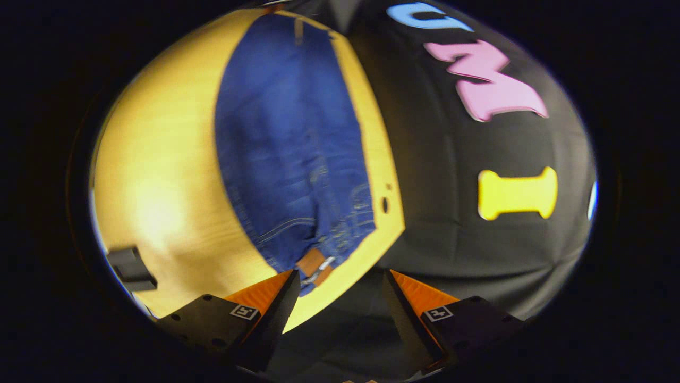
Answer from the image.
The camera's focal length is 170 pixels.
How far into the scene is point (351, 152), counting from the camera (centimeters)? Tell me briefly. Close to 37.2 centimetres.
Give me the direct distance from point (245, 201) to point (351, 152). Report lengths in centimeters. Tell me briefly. Roughly 26.4 centimetres.
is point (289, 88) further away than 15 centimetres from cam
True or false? True.
